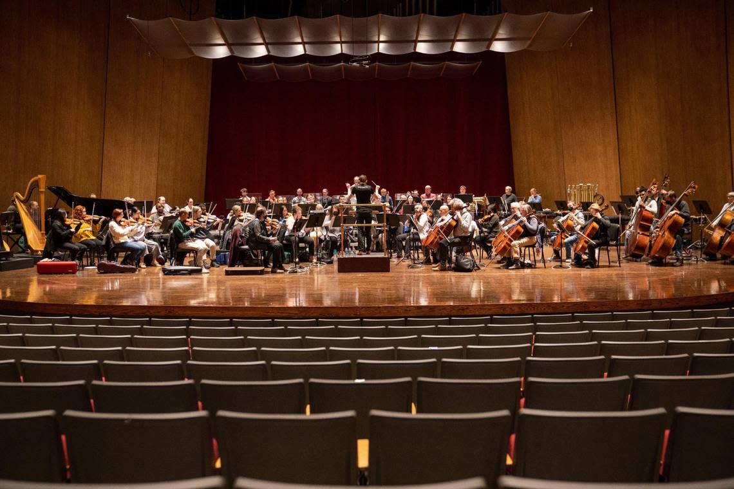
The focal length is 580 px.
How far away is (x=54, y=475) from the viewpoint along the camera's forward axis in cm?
198

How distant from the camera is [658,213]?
31.8 feet

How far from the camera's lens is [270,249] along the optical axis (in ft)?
30.7

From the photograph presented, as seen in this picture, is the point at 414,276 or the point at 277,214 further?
the point at 277,214

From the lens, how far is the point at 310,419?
181 centimetres

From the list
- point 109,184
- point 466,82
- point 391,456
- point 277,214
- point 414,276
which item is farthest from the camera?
point 466,82

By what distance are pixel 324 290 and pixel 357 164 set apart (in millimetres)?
12222

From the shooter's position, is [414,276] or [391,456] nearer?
[391,456]

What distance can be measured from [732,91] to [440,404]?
12.4 m

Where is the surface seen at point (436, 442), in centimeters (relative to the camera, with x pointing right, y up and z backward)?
(22, -63, -184)

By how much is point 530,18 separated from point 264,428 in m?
11.2

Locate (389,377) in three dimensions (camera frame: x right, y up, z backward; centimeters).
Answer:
(12, -71, -309)

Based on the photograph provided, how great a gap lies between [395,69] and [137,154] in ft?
24.3

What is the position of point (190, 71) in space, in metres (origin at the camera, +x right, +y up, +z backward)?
(-5.02, 4.93, -16.44)

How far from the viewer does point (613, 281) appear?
299 inches

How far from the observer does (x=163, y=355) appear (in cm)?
362

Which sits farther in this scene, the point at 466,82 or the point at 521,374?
the point at 466,82

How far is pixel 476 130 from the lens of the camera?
1873cm

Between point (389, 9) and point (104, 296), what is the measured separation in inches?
521

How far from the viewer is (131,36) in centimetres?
1407

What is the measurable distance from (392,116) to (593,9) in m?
6.98

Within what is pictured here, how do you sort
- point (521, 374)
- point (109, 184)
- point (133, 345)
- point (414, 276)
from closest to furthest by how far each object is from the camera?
point (521, 374) → point (133, 345) → point (414, 276) → point (109, 184)

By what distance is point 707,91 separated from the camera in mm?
12133
